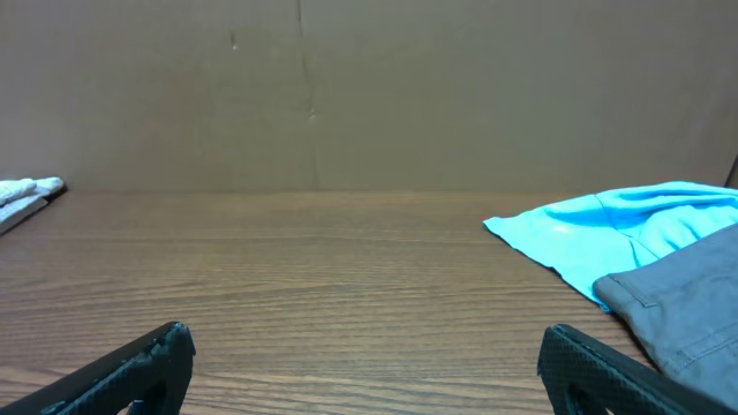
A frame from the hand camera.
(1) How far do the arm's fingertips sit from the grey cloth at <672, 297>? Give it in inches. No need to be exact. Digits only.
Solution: 14
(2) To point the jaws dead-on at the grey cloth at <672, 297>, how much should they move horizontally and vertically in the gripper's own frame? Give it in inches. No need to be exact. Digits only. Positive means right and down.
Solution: [11, 5]
